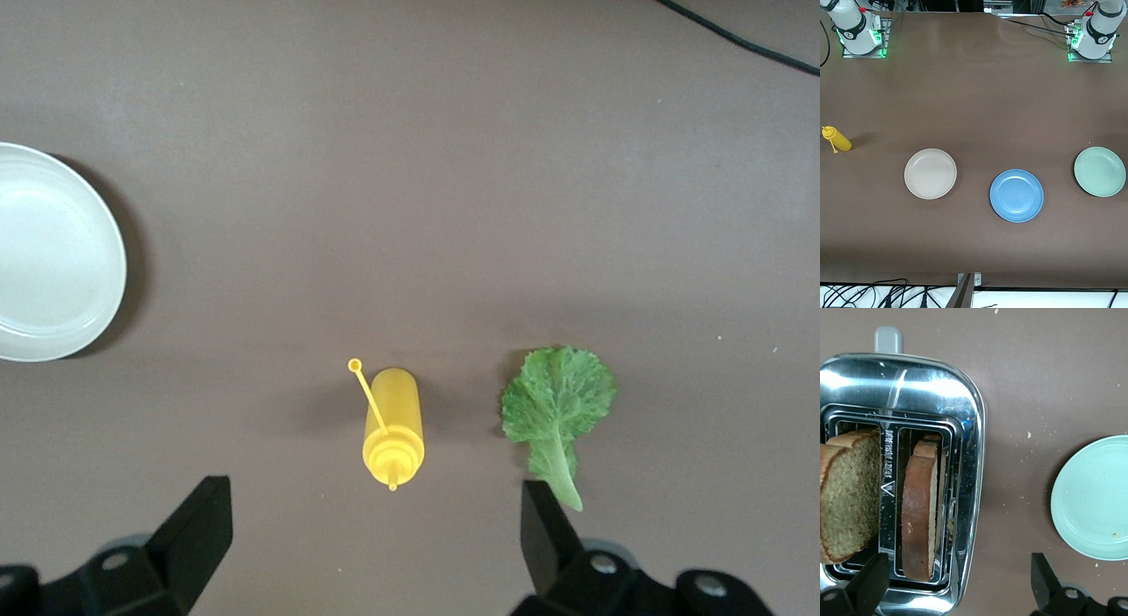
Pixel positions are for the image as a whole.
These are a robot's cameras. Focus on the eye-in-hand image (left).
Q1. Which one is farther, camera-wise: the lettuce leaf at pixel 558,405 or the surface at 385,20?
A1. the lettuce leaf at pixel 558,405

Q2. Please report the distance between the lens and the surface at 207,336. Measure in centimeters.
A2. about 49cm

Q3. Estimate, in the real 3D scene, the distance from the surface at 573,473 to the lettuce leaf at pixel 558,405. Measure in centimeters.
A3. about 9cm

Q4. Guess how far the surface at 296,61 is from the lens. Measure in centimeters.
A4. about 44cm

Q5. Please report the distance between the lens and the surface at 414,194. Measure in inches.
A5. about 19in

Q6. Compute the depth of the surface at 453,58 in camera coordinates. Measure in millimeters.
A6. about 447mm

